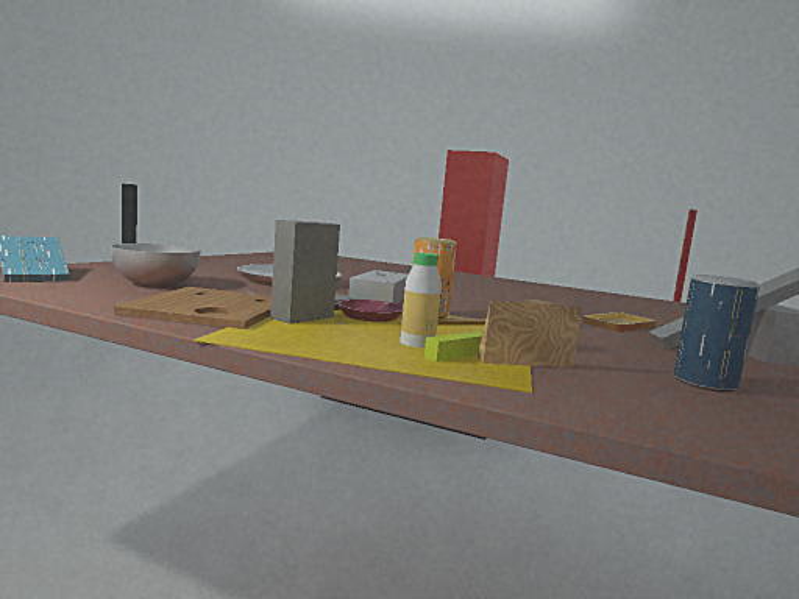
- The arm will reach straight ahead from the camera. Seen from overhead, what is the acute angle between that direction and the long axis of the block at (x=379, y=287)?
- 12 degrees
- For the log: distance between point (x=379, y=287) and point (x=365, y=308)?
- 3 inches
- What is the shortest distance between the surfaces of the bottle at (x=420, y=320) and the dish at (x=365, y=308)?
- 3 inches
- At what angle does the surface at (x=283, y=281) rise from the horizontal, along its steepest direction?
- 90 degrees
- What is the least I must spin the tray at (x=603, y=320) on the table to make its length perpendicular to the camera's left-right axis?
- 50 degrees
